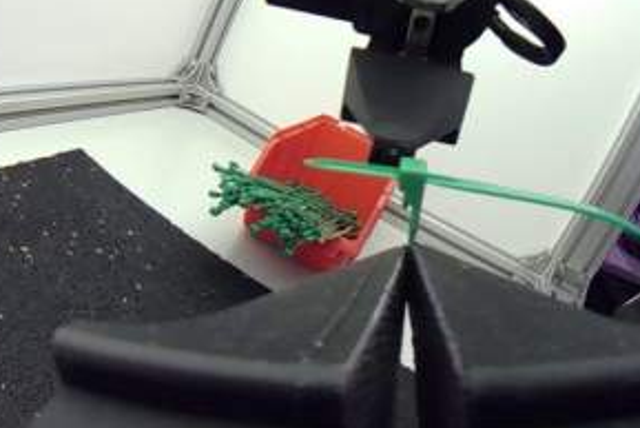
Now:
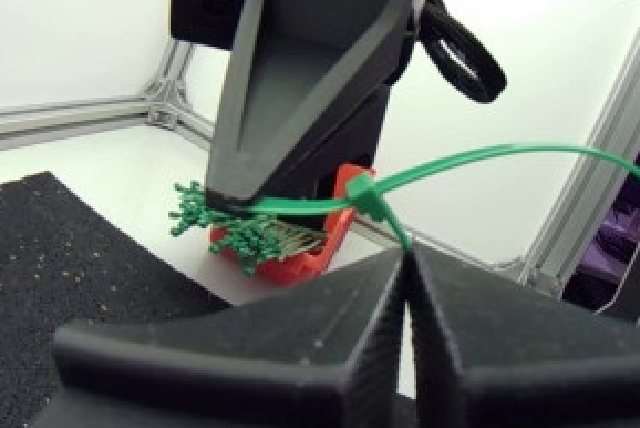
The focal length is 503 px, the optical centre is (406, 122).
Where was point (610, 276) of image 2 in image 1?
[631, 275]
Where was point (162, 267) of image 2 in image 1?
[197, 247]
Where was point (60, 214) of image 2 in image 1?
[93, 191]
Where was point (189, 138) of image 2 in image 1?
[219, 121]
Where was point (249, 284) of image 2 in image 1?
[281, 269]
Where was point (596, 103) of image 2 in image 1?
[627, 99]
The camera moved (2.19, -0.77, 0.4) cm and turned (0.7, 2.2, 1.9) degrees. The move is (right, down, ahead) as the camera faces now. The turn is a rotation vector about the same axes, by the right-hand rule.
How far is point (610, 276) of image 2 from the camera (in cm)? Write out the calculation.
Same point in image 1: (631, 275)
Lens distortion: too large to triangulate
Depth ≈ 123.6 cm
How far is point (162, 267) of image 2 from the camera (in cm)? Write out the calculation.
Same point in image 1: (197, 247)
Lens distortion: too large to triangulate
Depth ≈ 44.3 cm
